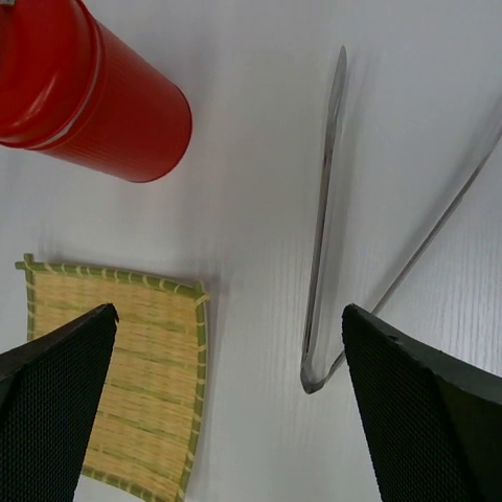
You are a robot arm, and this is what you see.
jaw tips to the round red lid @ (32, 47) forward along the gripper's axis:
6.7 in
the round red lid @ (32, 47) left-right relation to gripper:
Left
